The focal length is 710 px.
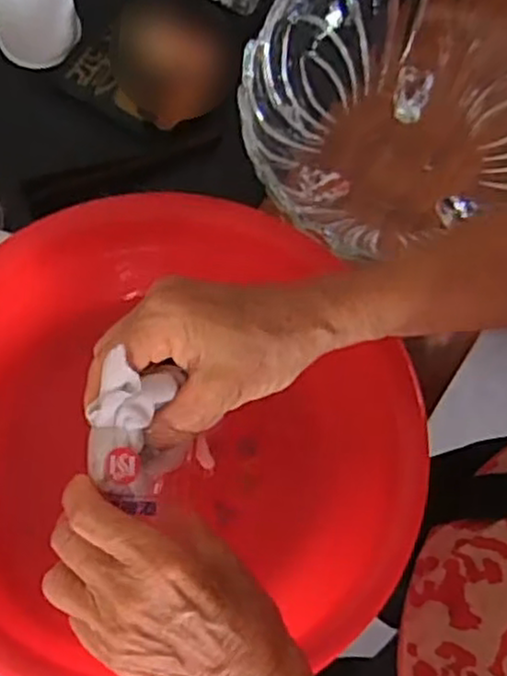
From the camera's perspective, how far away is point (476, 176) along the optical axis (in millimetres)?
554

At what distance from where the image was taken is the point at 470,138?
22.12 inches

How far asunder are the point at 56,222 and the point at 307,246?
15.5 cm

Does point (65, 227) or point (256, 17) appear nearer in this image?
point (65, 227)

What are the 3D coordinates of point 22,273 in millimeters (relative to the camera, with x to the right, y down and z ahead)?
(-146, -38, 441)

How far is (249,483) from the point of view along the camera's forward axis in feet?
1.58

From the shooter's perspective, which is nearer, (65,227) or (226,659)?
(226,659)

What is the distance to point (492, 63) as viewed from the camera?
54.9 cm

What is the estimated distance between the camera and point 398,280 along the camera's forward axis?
1.111 feet

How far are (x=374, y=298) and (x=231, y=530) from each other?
201 millimetres

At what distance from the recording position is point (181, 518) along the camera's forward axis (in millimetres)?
358

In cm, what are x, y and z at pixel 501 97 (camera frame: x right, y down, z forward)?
(16.6, -15.9, 55.5)

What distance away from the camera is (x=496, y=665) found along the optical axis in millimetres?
351

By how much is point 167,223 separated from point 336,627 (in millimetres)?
261

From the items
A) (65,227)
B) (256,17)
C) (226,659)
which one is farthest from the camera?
(256,17)

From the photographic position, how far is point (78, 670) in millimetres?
358

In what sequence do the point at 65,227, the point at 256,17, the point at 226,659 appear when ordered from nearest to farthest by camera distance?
the point at 226,659 < the point at 65,227 < the point at 256,17

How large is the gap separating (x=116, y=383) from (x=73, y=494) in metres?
0.06

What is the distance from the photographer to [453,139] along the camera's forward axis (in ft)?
1.85

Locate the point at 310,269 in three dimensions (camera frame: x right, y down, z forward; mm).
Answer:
(31, -37, 453)

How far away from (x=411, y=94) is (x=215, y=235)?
21.9cm

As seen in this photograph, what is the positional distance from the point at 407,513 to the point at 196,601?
0.16 metres
